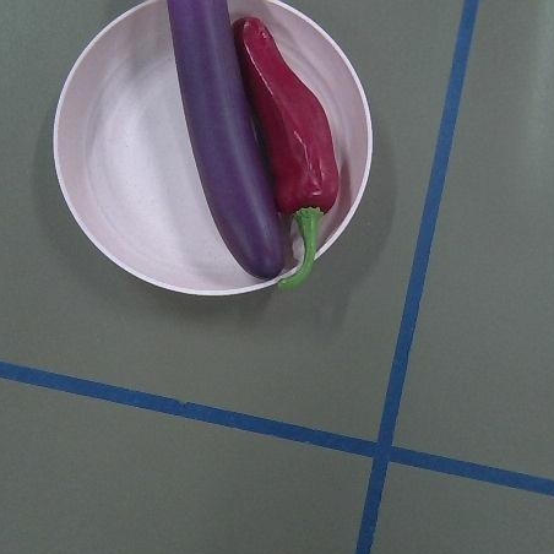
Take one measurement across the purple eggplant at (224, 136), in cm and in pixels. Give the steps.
Real size ≈ 3.7 cm
Edge pixels: (192, 145), (253, 130)
Size in pixels = √((253 - 192)² + (145 - 130)²) = 63 px
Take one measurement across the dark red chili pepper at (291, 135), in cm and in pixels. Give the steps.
Real size ≈ 14.1 cm
Edge pixels: (275, 42), (314, 258)
Size in pixels = √((314 - 275)² + (258 - 42)²) = 219 px
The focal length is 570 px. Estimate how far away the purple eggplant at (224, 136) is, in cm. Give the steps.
Depth = focal length × real size / size in pixels = 570 × 3.7 / 63 = 33.5 cm
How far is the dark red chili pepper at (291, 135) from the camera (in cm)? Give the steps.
Depth = focal length × real size / size in pixels = 570 × 14.1 / 219 = 36.7 cm
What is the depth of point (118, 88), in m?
0.376
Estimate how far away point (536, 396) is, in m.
0.377
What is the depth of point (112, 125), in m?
0.376
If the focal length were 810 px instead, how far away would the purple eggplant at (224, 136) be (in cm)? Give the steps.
Depth = focal length × real size / size in pixels = 810 × 3.7 / 63 = 47.6 cm
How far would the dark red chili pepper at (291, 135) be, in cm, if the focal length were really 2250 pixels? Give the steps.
Depth = focal length × real size / size in pixels = 2250 × 14.1 / 219 = 144.9 cm
